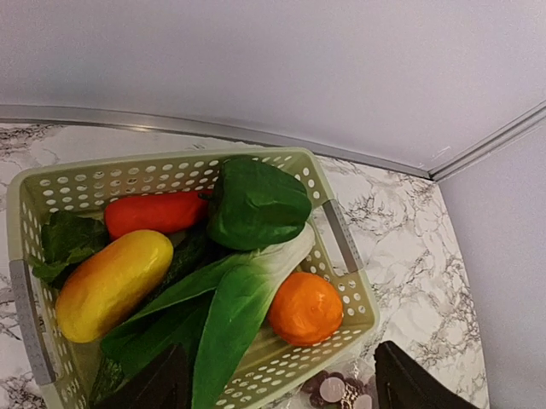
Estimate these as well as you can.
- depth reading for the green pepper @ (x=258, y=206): 228mm
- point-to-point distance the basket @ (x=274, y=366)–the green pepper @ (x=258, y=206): 151mm
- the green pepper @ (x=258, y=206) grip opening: 84mm
